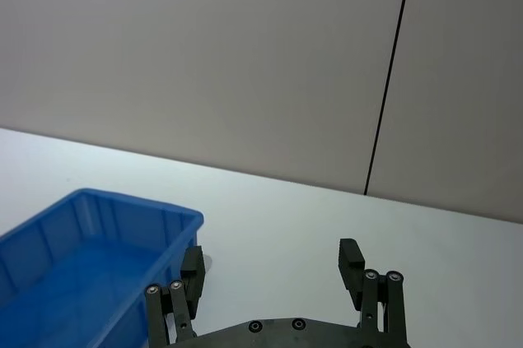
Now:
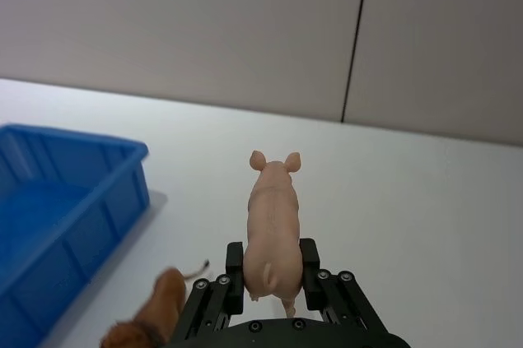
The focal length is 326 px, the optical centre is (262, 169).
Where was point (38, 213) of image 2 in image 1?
[100, 269]
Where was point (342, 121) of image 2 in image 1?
[365, 193]
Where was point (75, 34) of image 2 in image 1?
[132, 106]
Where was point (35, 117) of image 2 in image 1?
[92, 176]
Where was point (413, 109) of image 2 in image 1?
[433, 186]
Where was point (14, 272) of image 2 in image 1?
[107, 326]
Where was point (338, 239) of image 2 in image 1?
hidden
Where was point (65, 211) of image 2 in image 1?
[124, 268]
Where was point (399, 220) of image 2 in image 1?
[425, 292]
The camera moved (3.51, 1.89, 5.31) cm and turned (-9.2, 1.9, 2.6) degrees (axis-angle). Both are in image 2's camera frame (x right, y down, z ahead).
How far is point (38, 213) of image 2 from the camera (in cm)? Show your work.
In image 1: (100, 269)
Lens distortion: small
Corrected for the turn = (100, 269) rotated by (9.2, -1.9, -2.6) degrees = (96, 222)
Disparity in x = 96 - 38 = 58 px
Pixels from centre = 96 - 262 = -166 px
Depth = (focal length × move right - pixels from centre × move ahead) / disparity = (326 × 3.51 - (-166) × 5.31) / 58 = (1144.26 - (-881.46)) / 58 = 2025.72 / 58 = 34.9 cm
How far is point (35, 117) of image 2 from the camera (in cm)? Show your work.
In image 1: (92, 176)
Lens distortion: small
Corrected for the turn = (92, 176) rotated by (9.2, -1.9, -2.6) degrees = (76, 131)
Disparity in x = 76 - 35 = 41 px
Pixels from centre = 76 - 262 = -186 px
Depth = (focal length × move right - pixels from centre × move ahead) / disparity = (326 × 3.51 - (-186) × 5.31) / 41 = (1144.26 - (-987.66)) / 41 = 2131.92 / 41 = 52.0 cm
